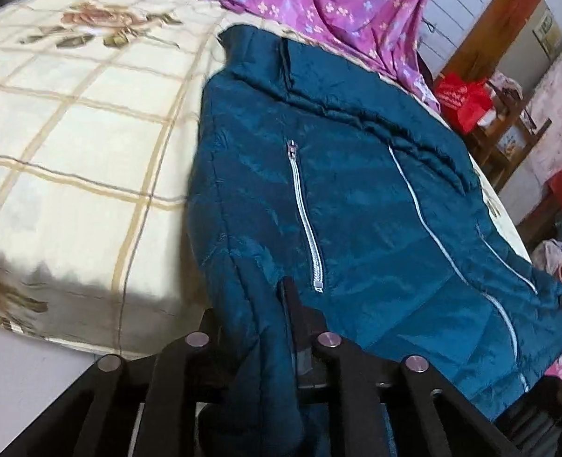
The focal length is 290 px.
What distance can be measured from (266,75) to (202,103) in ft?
0.370

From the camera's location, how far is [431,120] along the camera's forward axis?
467mm

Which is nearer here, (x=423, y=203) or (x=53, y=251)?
(x=53, y=251)

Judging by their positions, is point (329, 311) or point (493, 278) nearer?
point (329, 311)

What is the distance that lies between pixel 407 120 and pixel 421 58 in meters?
1.303

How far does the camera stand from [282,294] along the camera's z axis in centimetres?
10.6

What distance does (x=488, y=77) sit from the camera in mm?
1174

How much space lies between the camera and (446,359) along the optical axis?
179 millimetres

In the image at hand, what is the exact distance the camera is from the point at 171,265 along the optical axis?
16.8 cm

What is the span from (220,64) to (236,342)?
389 mm

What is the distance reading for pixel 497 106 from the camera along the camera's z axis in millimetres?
1149

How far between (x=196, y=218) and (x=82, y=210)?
0.265 ft

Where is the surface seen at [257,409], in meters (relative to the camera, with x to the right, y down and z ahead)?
(-0.006, 0.051, 0.069)

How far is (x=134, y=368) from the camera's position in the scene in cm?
6.7

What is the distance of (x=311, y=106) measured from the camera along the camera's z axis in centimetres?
33.3

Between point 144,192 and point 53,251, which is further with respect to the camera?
point 144,192

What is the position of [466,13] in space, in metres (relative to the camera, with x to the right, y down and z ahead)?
(1.066, -1.167, 1.000)
